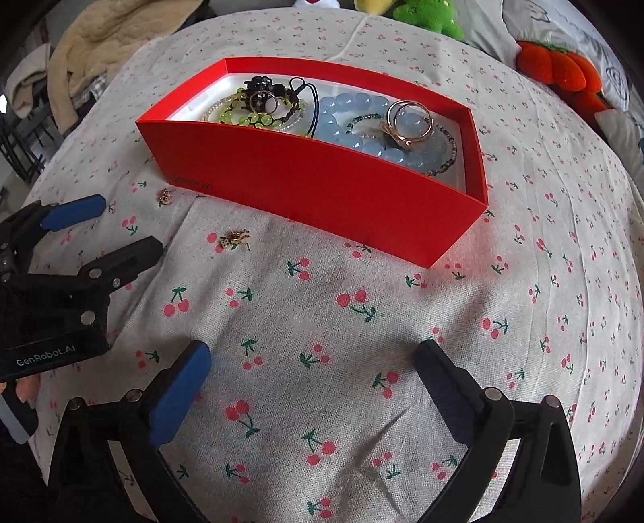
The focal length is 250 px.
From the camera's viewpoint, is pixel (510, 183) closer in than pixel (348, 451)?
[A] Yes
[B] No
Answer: [B] No
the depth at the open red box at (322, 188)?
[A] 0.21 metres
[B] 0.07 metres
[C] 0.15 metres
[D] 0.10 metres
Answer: [D] 0.10 metres
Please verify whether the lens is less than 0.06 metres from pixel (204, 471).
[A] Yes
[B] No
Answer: [B] No
